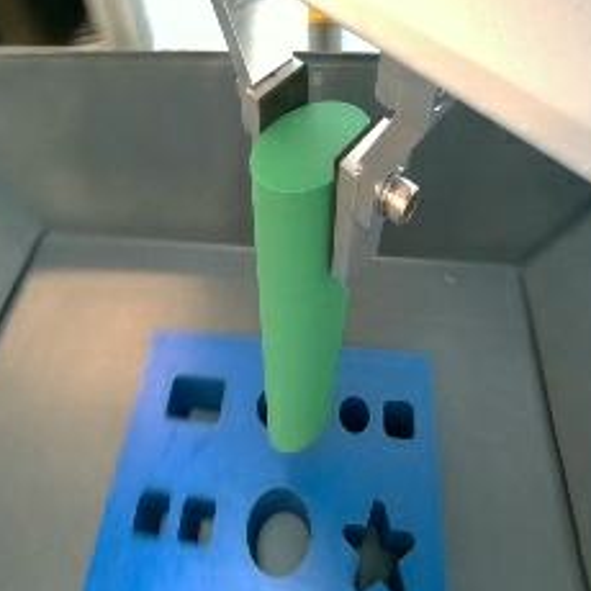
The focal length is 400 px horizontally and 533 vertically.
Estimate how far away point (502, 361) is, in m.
0.372
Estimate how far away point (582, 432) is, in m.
0.316
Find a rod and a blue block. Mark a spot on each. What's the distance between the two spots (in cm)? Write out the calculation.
Rod: at (301, 289), depth ≈ 14.1 cm
Blue block: at (132, 456), depth ≈ 29.5 cm
Gap in the image plane ≈ 15.0 cm
Depth gap = 29.5 - 14.1 = 15.4 cm
Distance = √(gap in the image plane² + depth gap²) = √(15.0² + 15.4²) = 21.5 cm
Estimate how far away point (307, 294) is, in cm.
14.3
